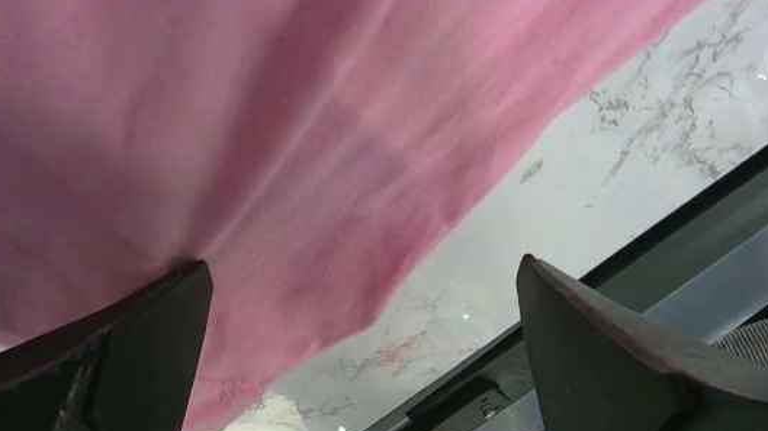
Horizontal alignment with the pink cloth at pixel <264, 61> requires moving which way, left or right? Left
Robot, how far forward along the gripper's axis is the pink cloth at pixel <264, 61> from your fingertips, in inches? 0.4 in
